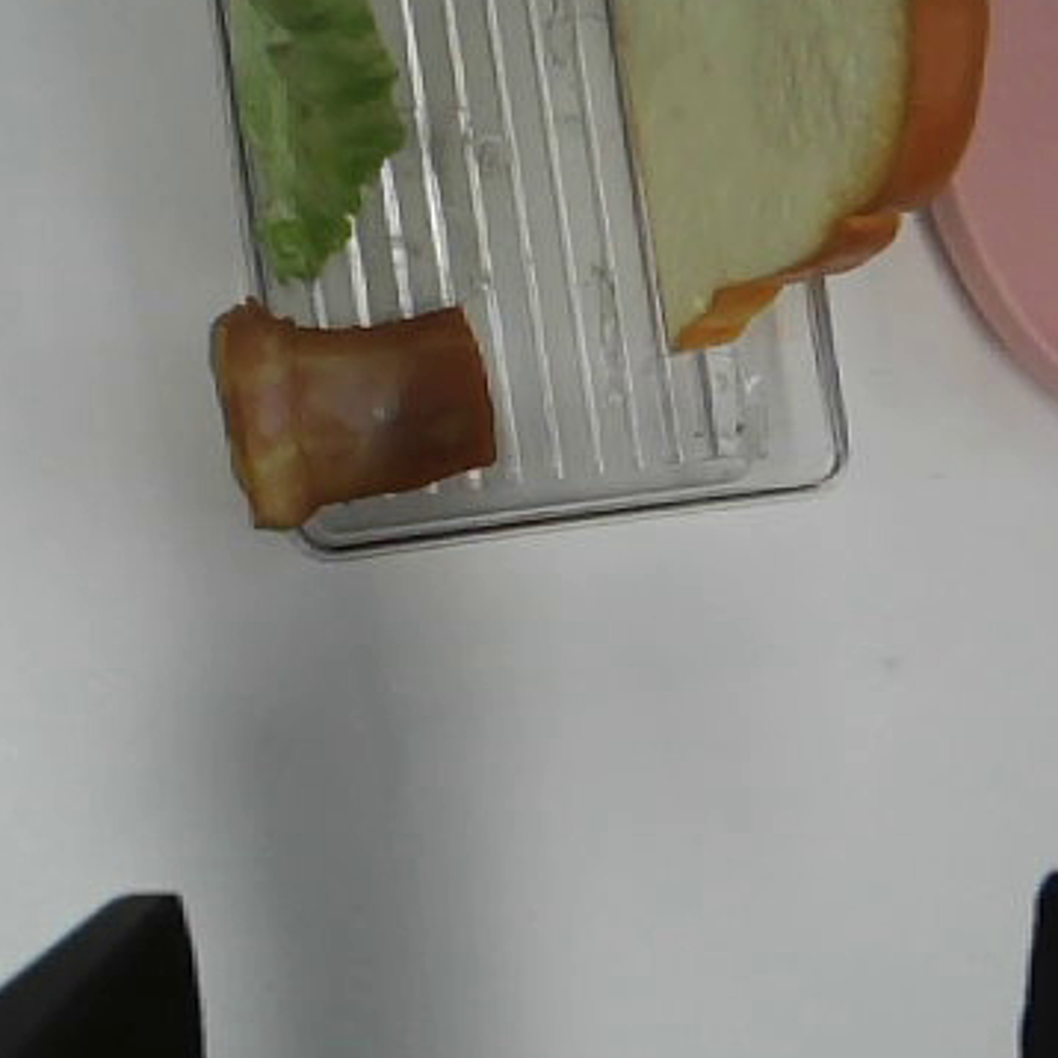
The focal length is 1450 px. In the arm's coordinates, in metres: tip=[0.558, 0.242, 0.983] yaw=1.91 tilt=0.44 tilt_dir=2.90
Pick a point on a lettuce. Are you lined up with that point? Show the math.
Lettuce: pixel (317, 75)
Spot straight below the gripper: (333, 727)
Gap right in the picture ~ -0.006 m
Gap up in the picture ~ 0.161 m
Picture right, in the arm's axes = (cos(yaw), sin(yaw)) = (cos(1.91), sin(1.91)) = (-0.333, 0.943)
Picture up, in the arm's axes = (-sin(yaw), cos(yaw)) = (-0.943, -0.333)
Move = gap right * picture right + gap up * picture up = -0.006 * (-0.333, 0.943) + 0.161 * (-0.943, -0.333) = (-0.150, -0.059) m
Goal = tip + move = (0.558, 0.242) + (-0.150, -0.059) = (0.408, 0.183) m
Length of the move = sqrt((-0.150)**2 + (-0.059)**2) = 0.161 m
Lined up (within 0.02 m)? 0.161 >= 0.02, so no
